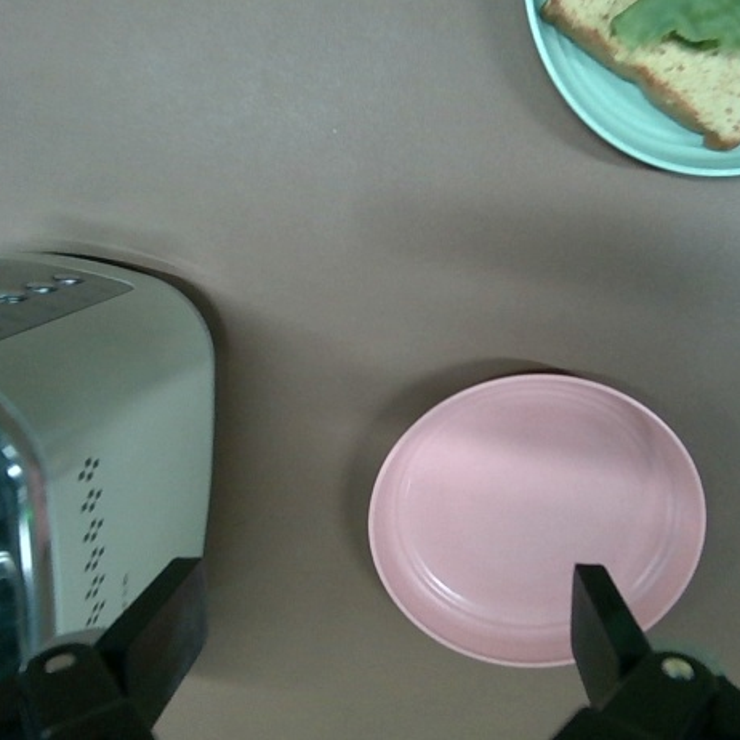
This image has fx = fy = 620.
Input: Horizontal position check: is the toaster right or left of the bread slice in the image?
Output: Left
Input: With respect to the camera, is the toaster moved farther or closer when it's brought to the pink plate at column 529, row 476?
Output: Farther
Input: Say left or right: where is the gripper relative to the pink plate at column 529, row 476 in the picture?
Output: Left
